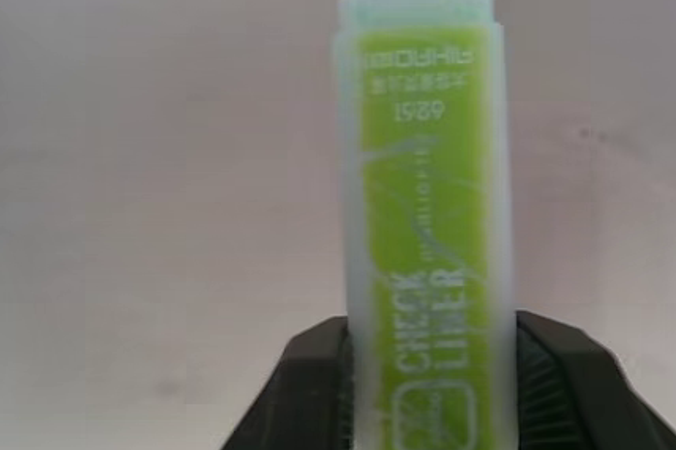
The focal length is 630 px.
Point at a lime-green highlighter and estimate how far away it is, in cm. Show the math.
Position in the image: (424, 326)
Opposite edges: (349, 324), (512, 318)
Span in pixels = √((512 - 349)² + (324 - 318)²) = 163 px
Physical span ≈ 2.2 cm
Depth = focal length × physical span / span in pixels = 630 × 2.2 / 163 = 8.5 cm
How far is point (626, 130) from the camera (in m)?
0.130
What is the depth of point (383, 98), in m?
0.085
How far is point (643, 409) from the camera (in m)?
0.067
